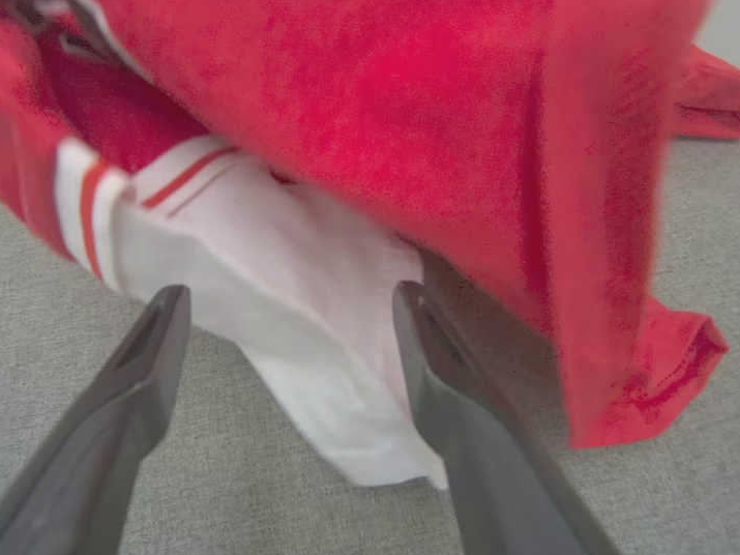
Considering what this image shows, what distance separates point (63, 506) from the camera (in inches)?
2.25

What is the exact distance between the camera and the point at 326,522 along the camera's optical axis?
15.9 cm

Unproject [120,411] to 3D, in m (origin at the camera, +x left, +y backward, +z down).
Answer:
(0.038, -0.072, 0.020)

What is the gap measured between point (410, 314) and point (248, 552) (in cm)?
10.7

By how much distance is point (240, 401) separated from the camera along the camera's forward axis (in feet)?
0.601

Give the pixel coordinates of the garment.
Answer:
(308, 29)

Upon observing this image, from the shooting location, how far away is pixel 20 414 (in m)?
0.179

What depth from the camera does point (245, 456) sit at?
172 mm

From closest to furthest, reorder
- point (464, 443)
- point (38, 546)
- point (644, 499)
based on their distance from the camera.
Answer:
point (38, 546), point (464, 443), point (644, 499)

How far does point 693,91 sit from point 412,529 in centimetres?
23.4

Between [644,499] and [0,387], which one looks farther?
[0,387]

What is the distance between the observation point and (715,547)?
157 mm

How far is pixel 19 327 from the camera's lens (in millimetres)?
203

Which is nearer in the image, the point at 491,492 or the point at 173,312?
the point at 491,492

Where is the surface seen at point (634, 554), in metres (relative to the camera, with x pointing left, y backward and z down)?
(-0.078, -0.155, 0.082)

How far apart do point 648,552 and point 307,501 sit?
0.103 metres

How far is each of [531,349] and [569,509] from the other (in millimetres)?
146

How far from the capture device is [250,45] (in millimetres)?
112
